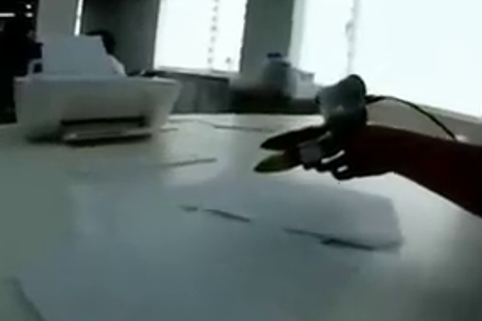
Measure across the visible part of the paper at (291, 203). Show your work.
Real size ≈ 31.9 cm
Edges: (193, 184), (397, 225)
Apparent size = √((397 − 193)² + (225 − 184)²) = 208 px
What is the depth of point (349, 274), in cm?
34.3
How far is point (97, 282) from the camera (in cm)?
28.3
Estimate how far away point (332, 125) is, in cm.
49.8
